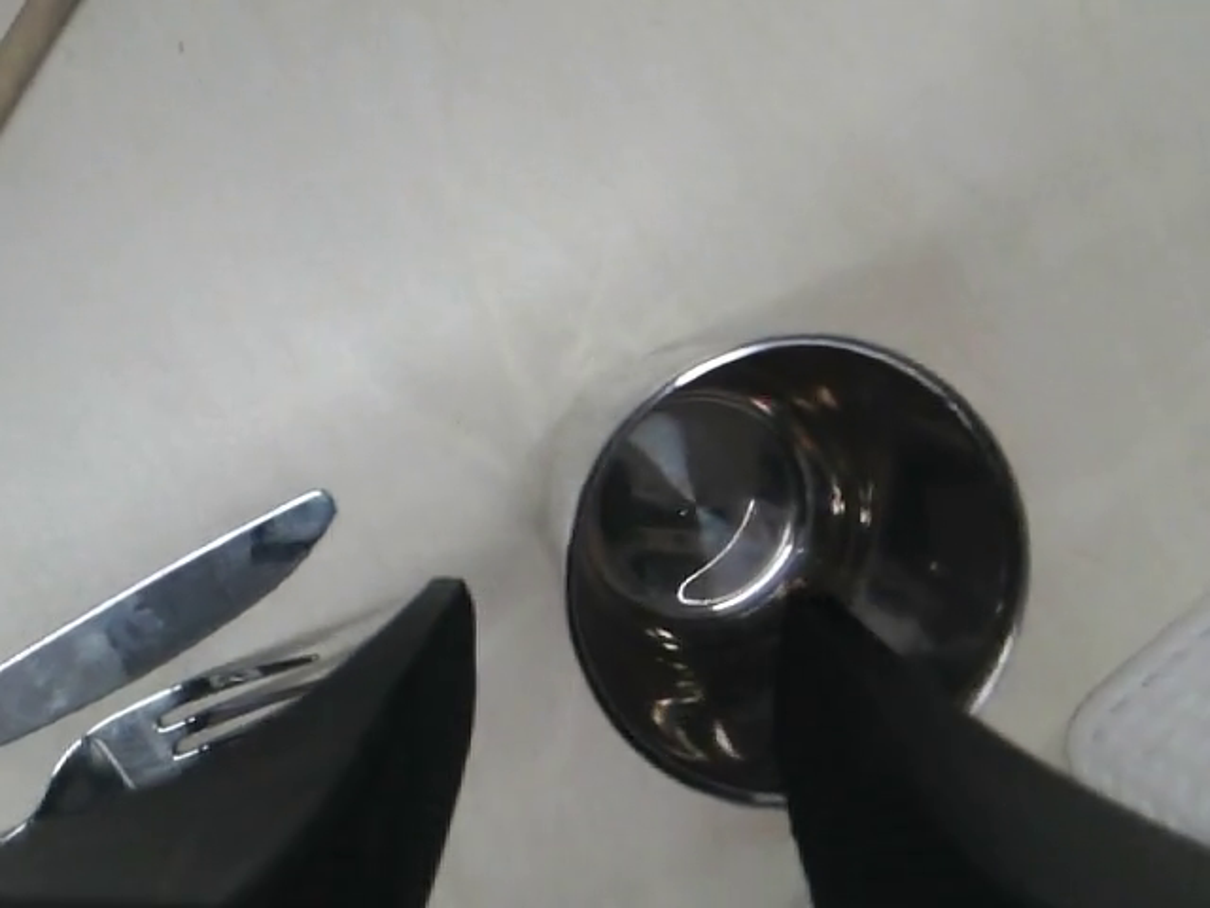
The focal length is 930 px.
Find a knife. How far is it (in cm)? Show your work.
Pixel: (171, 606)
Endpoints: (144, 581), (183, 651)
Size in the image = sqrt((183 - 144)^2 + (651 - 581)^2) = 80 px
Actual size ≈ 1.7 cm
Depth = focal length * actual size / size in the image = 930 * 1.7 / 80 = 19.8 cm
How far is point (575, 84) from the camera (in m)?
0.21
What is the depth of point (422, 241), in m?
0.21
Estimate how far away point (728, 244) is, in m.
0.22
